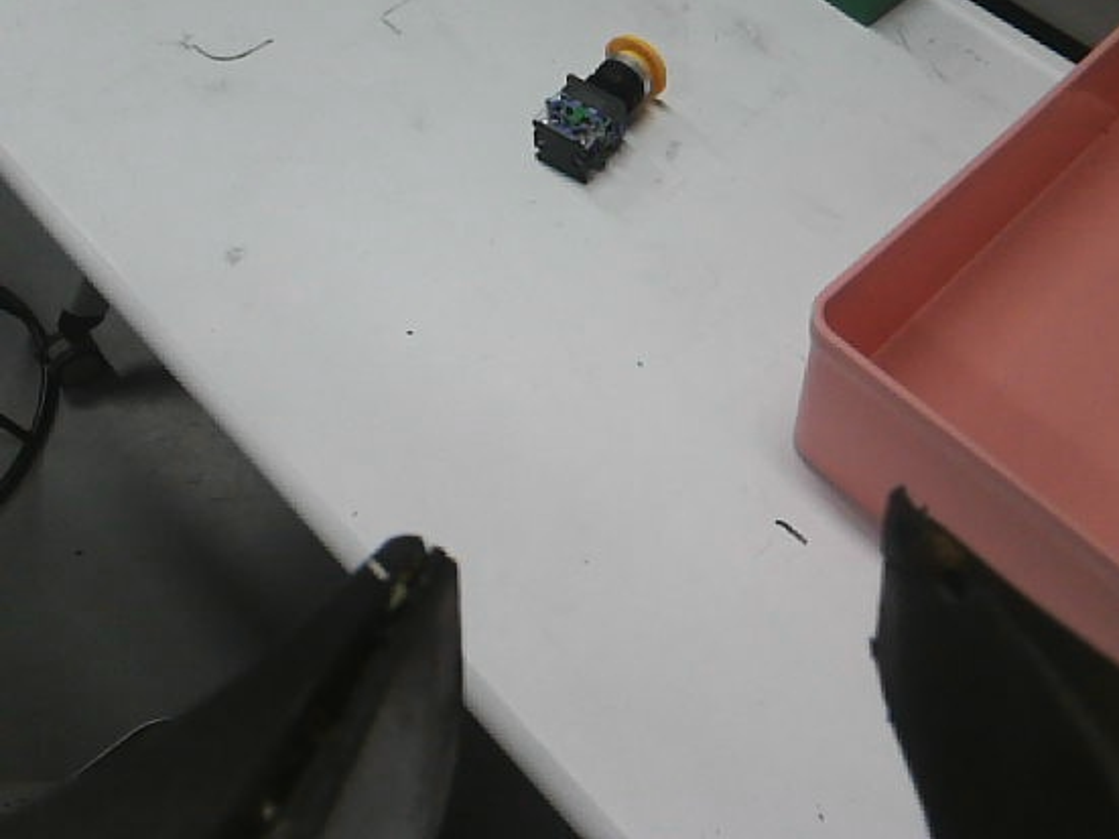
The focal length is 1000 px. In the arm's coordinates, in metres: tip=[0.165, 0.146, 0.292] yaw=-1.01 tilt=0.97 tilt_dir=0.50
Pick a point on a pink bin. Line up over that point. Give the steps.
Pink bin: pixel (1063, 352)
Where the gripper would land: below the picture
Gap right in the picture: about 0.211 m
Gap up in the picture: about 0.218 m
Picture right, in the arm's axes = (cos(yaw), sin(yaw)) = (cos(-1.01), sin(-1.01)) = (0.532, -0.847)
Picture up, in the arm's axes = (-sin(yaw), cos(yaw)) = (0.847, 0.532)
Move = gap right * picture right + gap up * picture up = 0.211 * (0.532, -0.847) + 0.218 * (0.847, 0.532) = (0.297, -0.063) m
Goal = tip + move = (0.165, 0.146) + (0.297, -0.063) = (0.462, 0.083) m
Length of the move = sqrt(0.297^2 + (-0.063)^2) = 0.304 m
Lined up to begin with (within 0.02 m)? 0.304 >= 0.02, so no
